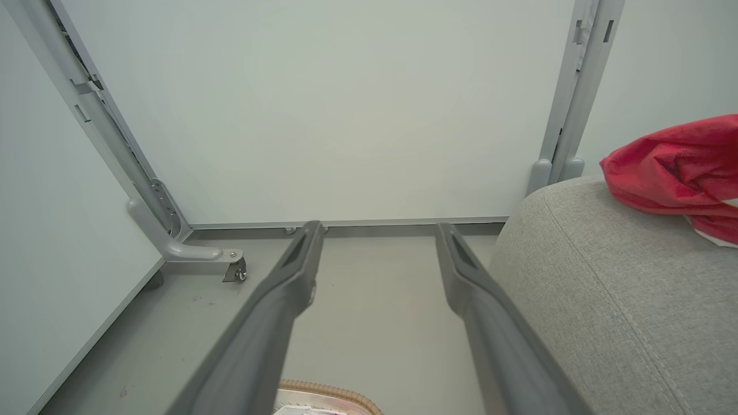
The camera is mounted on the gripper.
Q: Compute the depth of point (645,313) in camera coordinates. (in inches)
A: 8.6 inches.
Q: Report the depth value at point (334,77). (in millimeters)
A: 571 millimeters.
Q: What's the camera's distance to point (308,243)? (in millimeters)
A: 98 millimeters.
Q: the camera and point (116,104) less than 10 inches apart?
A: No.
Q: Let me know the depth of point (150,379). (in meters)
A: 0.559 meters.
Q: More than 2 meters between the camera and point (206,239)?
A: No.
